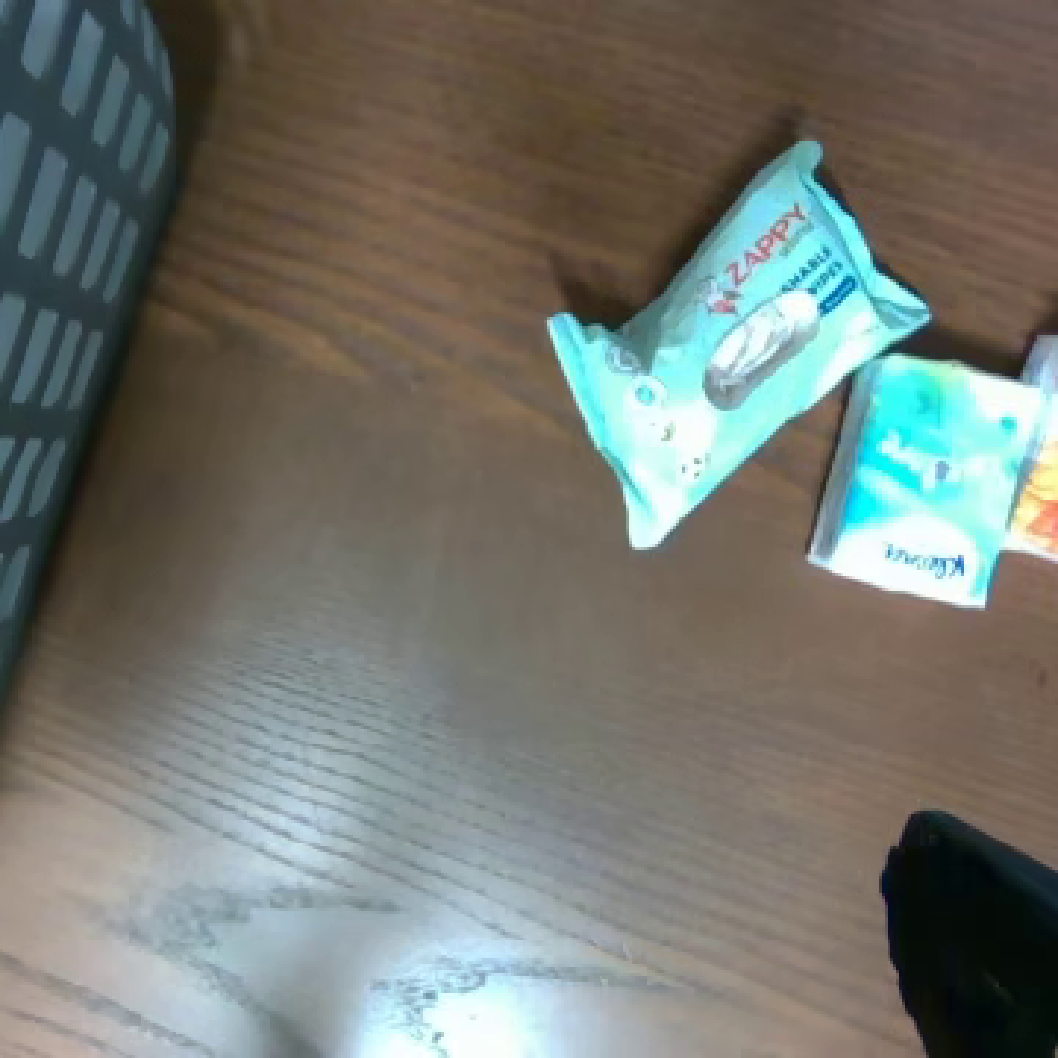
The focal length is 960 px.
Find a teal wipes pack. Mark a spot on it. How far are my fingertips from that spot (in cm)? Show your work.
Where the fingertips would meet: at (411, 869), depth ≈ 9.5 cm
Teal wipes pack: at (780, 310), depth ≈ 29.6 cm
Forward = object depth − fingertip depth = 29.6 − 9.5 = 20.1 cm
Right of the fingertips ≈ 11.3 cm
Down from the fingertips ≈ -10.3 cm
Distance = √(forward² + right² + down²) = √(20.1² + 11.3² + (-10.3)²) = 25.3 cm
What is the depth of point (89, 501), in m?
0.354
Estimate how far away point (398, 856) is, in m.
0.350
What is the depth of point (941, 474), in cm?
30.2
